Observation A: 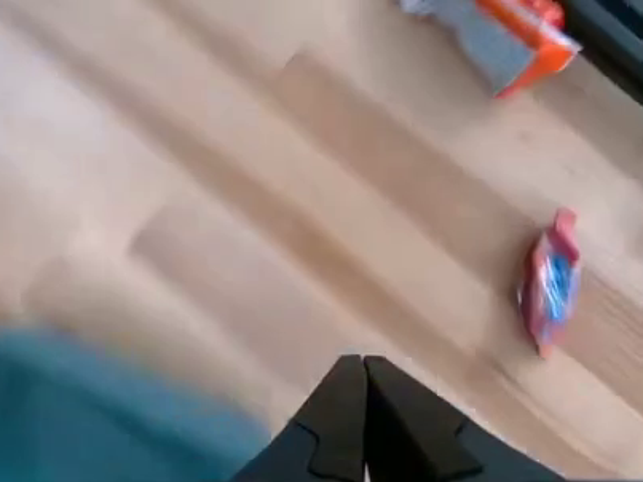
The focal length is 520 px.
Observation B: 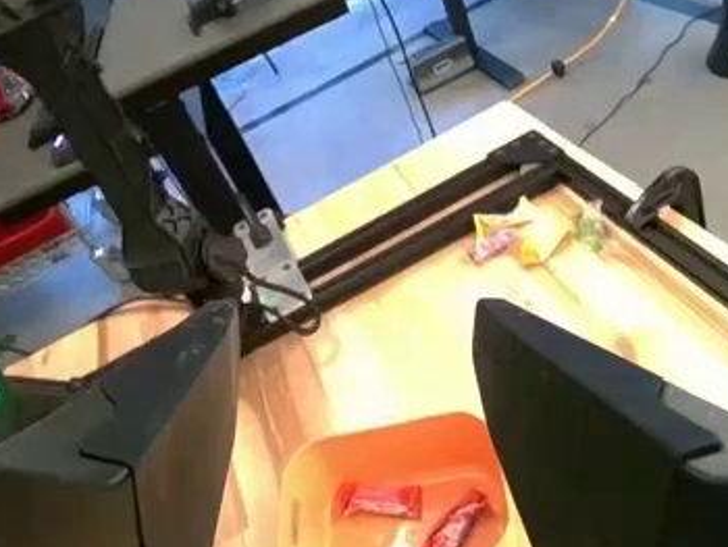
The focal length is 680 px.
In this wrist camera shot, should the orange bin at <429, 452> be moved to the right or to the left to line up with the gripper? left
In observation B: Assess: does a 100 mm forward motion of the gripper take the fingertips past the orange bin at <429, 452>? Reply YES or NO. NO.
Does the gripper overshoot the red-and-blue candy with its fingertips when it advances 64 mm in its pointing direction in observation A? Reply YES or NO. NO.
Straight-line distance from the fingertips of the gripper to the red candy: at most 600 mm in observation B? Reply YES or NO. YES.
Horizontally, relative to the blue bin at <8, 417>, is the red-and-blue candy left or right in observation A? right
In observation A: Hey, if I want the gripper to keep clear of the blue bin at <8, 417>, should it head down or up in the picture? up
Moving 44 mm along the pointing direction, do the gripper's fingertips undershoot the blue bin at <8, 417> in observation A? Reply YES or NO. YES.
